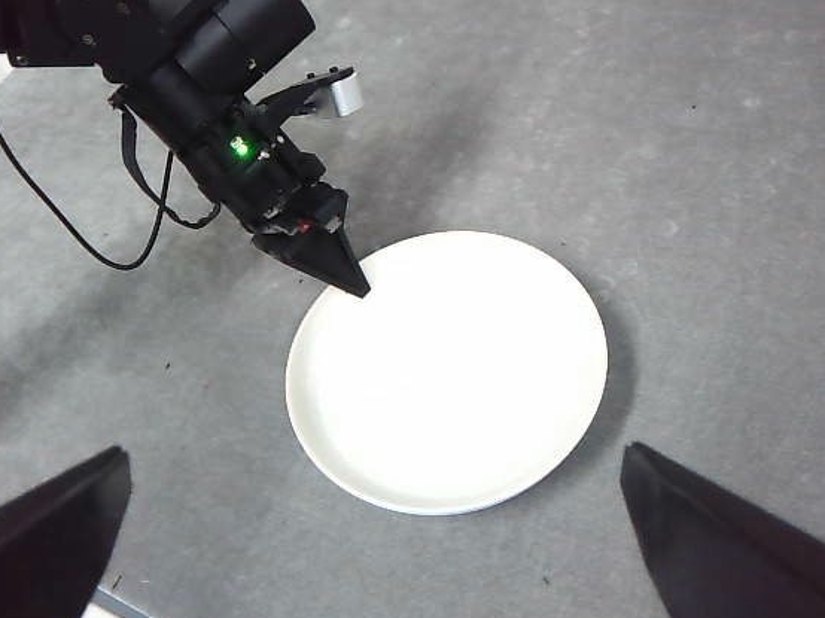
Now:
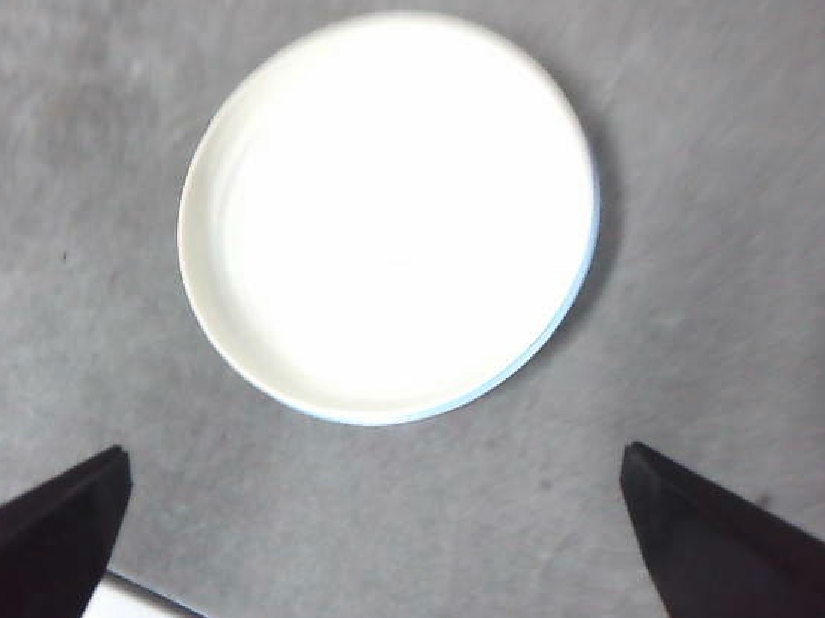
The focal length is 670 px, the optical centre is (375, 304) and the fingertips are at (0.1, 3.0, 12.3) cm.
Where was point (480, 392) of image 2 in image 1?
[502, 499]
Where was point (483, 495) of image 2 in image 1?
[495, 585]
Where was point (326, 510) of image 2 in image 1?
[365, 589]
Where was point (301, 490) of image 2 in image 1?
[345, 571]
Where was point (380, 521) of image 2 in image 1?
[409, 602]
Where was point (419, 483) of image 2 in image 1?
[444, 572]
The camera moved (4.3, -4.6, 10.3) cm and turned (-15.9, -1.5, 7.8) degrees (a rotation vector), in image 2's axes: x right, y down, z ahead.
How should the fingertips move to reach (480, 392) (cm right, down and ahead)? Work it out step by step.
In image 1: (502, 499)
Lens distortion: small
Without the rotation = (502, 499) rotated by (15.9, 1.5, -7.8) degrees = (527, 290)
Parallax in y = 290 - 392 = -102 px
Pixels from centre = 290 - 304 = -14 px
Depth = (focal length * move down - pixels from centre * move ahead) / parallax = (670 * (-4.6) - (-14) * 10.3) / (-102) = (-3082 - (-144.2)) / (-102) = -2937.8 / (-102) = 28.8 cm
Right of the camera = (x - centre x) * depth / focal length = (480 - 375) * 28.8 / 670 = 4.5 cm
Down from the camera = (y - centre y) * depth / focal length = (392 - 304) * 28.8 / 670 = 3.8 cm
From the fingertips = (right, down, depth) - fingertips = (4.5, 3.8, 28.8) - (0.1, 3.0, 12.3) = (4.4, 0.8, 16.5) cm
Between the fingers? no
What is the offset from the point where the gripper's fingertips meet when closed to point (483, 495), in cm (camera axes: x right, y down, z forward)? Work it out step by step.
In image 1: (495, 585)
Lens distortion: small
Without the rotation = (495, 585) rotated by (15.9, 1.5, -7.8) degrees = (527, 368)
Parallax in y = 368 - 495 = -127 px
Pixels from centre = 368 - 304 = 64 px
Depth = (focal length * move down - pixels from centre * move ahead) / parallax = (670 * (-4.6) - 64 * 10.3) / (-127) = (-3082 - 659.2) / (-127) = -3741.2 / (-127) = 29.5 cm
Right of the camera = (x - centre x) * depth / focal length = (483 - 375) * 29.5 / 670 = 4.8 cm
Down from the camera = (y - centre y) * depth / focal length = (495 - 304) * 29.5 / 670 = 8.4 cm
From the fingertips = (right, down, depth) - fingertips = (4.8, 8.4, 29.5) - (0.1, 3.0, 12.3) = (4.7, 5.4, 17.2) cm
Between the fingers? no
